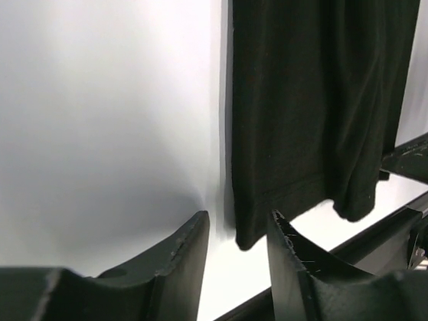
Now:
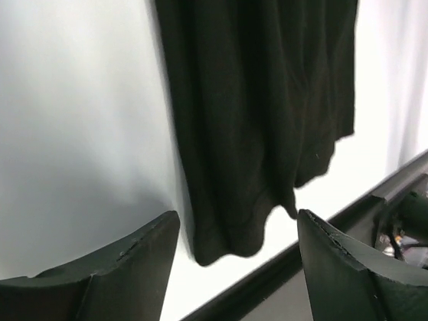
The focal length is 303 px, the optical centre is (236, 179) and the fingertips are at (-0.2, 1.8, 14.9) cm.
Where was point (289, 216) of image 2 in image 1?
[337, 214]
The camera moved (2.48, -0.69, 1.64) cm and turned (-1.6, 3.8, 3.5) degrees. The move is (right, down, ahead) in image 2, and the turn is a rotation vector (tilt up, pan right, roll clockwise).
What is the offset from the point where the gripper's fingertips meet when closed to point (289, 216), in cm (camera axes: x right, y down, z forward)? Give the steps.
Same point in image 1: (337, 214)
Lens distortion: small
Corrected for the turn = (337, 214) rotated by (1.6, -3.8, -3.5) degrees = (317, 199)
Disparity in x = 317 - 289 = 28 px
Pixels from centre = 317 - 236 = 81 px
Depth = (focal length * move right - pixels from centre * move ahead) / disparity = (303 * 2.48 - 81 * 1.64) / 28 = (751.44 - 132.84) / 28 = 618.6 / 28 = 22.1 cm
Right of the camera = (x - centre x) * depth / focal length = (289 - 236) * 22.1 / 303 = 3.9 cm
Down from the camera = (y - centre y) * depth / focal length = (216 - 179) * 22.1 / 303 = 2.7 cm
From the fingertips = (right, down, depth) - fingertips = (3.9, 2.7, 22.1) - (-0.2, 1.8, 14.9) = (4.1, 0.9, 7.2) cm
Between the fingers? no
